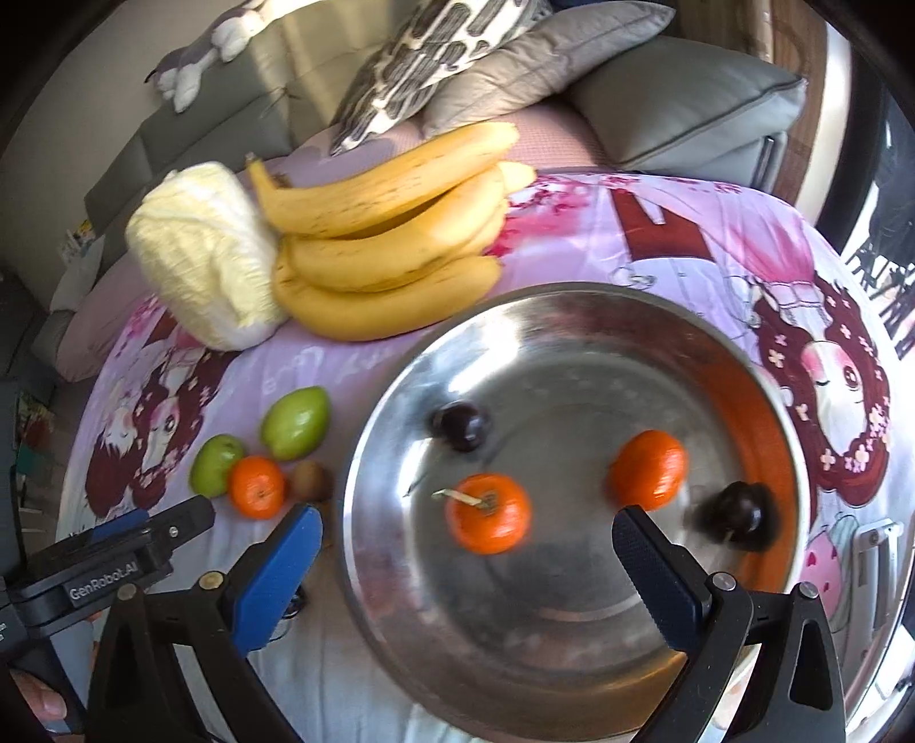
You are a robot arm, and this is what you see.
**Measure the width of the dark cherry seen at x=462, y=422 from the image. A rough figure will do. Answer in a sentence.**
From the image, the width of the dark cherry seen at x=462, y=422 is estimated at 3 centimeters.

